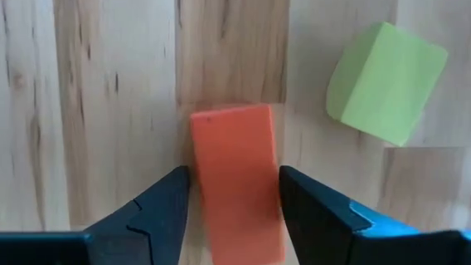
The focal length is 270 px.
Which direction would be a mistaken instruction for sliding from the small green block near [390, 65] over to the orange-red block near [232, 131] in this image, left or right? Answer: right
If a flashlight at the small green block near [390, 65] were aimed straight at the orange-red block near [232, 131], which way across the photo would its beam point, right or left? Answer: left
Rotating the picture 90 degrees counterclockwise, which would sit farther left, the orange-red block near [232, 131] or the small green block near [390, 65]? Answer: the small green block
